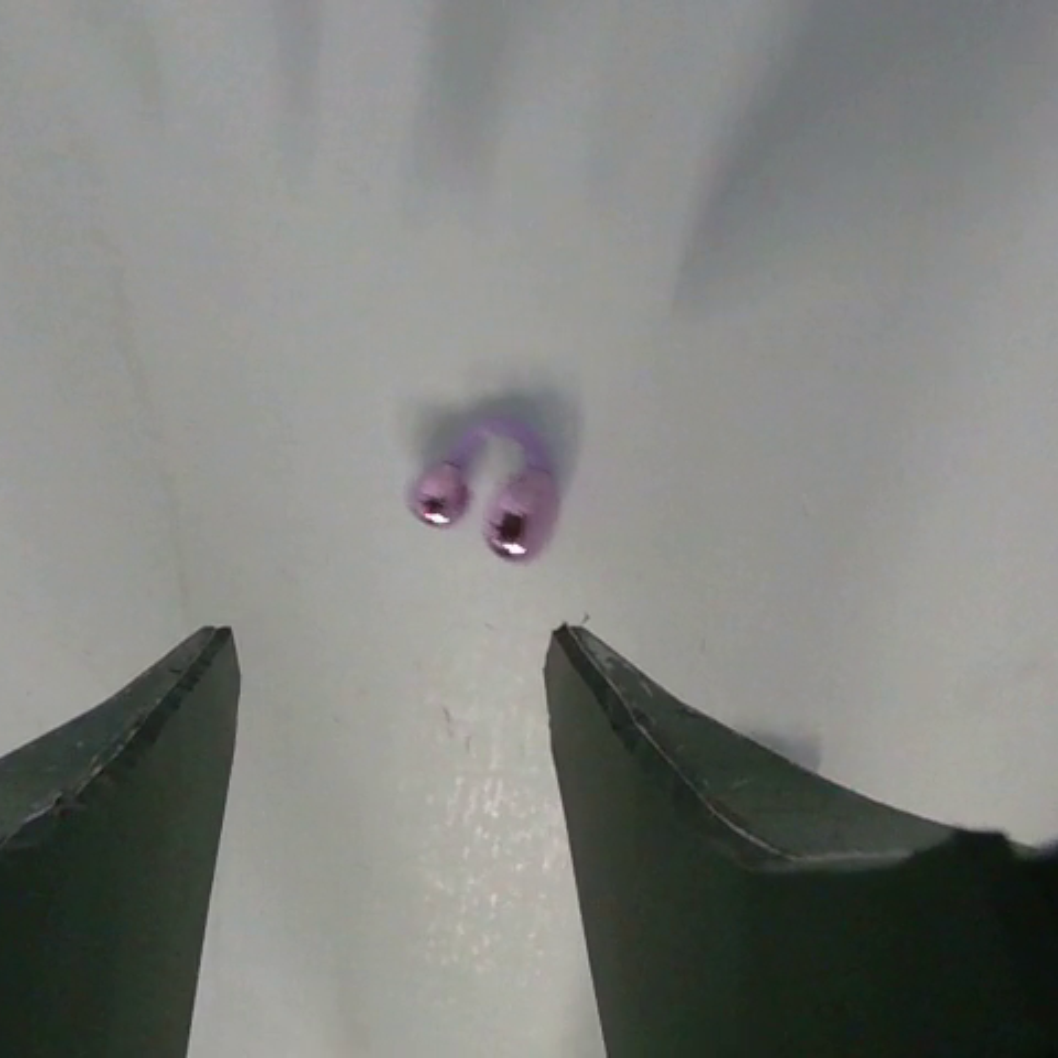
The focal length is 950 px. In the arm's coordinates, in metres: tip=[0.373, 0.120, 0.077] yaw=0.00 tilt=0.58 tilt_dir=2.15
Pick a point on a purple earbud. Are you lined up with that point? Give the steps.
Purple earbud: at (521, 523)
Where the gripper would land: (486, 509)
Offset right in the image ≈ 0.007 m
Offset up in the image ≈ -0.003 m
Image right, in the arm's axes = (cos(yaw), sin(yaw)) = (cos(0.00), sin(0.00)) = (1.000, 0.000)
Image up, in the arm's axes = (-sin(yaw), cos(yaw)) = (0.000, 1.000)
Move = offset right × image right + offset up × image up = 0.007 × (1.000, 0.000) + (-0.003) × (0.000, 1.000) = (0.007, -0.003) m
Target = tip + move = (0.373, 0.120) + (0.007, -0.003) = (0.380, 0.117) m
Length of the move = √(0.007² + (-0.003)²) = 0.008 m
Lined up (within 0.02 m)? 0.008 < 0.02, so yes
